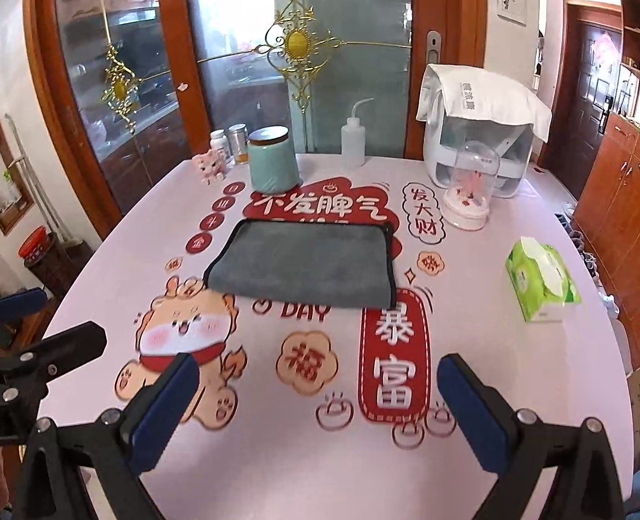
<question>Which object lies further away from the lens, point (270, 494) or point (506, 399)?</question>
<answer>point (506, 399)</answer>
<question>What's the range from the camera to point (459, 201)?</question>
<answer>20.4 inches</answer>
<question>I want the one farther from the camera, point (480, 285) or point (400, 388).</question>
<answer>point (480, 285)</answer>
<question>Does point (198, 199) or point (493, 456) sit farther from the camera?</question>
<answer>point (198, 199)</answer>
